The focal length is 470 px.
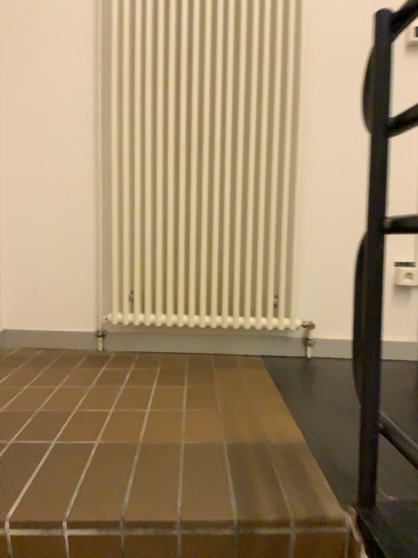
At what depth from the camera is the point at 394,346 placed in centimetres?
186

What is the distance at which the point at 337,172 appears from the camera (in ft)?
6.18

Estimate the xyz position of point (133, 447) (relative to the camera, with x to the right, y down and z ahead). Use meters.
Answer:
(-0.18, 0.41, 1.11)

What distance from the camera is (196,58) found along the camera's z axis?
6.14 ft

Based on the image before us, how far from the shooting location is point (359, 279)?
1020 millimetres

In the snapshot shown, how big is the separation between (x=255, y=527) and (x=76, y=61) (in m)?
1.86

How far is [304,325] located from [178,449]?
92 centimetres

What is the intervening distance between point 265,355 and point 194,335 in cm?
32

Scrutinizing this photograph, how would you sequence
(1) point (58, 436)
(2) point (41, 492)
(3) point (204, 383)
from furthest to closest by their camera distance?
1. (3) point (204, 383)
2. (1) point (58, 436)
3. (2) point (41, 492)

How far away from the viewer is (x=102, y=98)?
6.37 feet

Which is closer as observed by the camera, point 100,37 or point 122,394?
point 122,394

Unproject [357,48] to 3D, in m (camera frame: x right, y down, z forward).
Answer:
(0.58, -0.88, 1.83)

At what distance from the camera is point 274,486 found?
96cm

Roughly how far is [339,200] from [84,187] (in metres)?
1.07

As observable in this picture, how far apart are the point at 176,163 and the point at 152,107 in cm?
25

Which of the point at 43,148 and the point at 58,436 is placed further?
the point at 43,148

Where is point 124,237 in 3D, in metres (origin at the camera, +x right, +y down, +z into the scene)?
(-0.35, -0.15, 1.94)

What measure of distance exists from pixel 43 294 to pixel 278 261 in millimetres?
1031

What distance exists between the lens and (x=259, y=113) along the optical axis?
1.86m

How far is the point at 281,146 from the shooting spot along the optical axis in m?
1.85

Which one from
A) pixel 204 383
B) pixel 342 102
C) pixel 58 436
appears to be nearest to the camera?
pixel 58 436

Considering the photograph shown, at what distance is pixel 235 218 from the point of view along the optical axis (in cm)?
190

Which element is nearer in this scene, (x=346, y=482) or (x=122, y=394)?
(x=346, y=482)
